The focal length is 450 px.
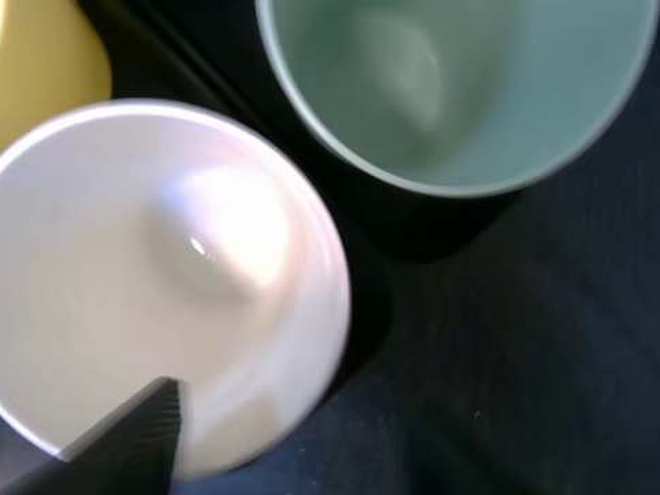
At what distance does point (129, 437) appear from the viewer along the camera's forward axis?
0.07 metres

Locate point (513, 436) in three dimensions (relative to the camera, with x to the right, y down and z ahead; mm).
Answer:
(75, 78, 190)

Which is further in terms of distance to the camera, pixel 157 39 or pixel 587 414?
pixel 587 414

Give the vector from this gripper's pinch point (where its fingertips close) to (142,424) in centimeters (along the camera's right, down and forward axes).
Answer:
(-2.5, -0.5, -2.1)

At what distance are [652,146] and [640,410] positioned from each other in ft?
0.35

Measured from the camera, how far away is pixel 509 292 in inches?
7.12

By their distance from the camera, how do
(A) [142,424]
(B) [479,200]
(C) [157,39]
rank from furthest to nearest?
(B) [479,200] → (C) [157,39] → (A) [142,424]

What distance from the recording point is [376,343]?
0.18 m

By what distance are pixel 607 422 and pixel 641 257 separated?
2.74 inches

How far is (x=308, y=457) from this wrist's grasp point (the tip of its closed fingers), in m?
0.09

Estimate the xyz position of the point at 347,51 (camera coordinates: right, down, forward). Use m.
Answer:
(0.006, -0.069, 0.160)

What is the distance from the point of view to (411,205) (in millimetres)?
171

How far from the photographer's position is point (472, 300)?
0.18 m

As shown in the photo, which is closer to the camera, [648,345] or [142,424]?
[142,424]

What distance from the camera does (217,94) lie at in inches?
6.15

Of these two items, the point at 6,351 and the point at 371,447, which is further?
the point at 371,447

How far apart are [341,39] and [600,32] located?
0.280 feet

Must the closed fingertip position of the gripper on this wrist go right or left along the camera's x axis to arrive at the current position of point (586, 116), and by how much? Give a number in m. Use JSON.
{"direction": "right", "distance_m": 0.057}

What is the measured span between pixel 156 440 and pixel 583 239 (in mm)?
170

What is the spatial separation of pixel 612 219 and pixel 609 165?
2.1cm

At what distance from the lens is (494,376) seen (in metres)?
0.18

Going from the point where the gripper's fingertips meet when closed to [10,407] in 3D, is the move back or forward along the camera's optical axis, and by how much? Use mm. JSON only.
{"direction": "back", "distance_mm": 20}

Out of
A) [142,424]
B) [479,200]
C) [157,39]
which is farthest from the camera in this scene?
[479,200]

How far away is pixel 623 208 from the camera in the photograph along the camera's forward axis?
0.600ft

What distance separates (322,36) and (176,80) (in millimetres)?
53

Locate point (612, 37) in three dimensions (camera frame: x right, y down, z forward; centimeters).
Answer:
(5.6, -4.2, 9.5)

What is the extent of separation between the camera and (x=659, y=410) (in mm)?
197
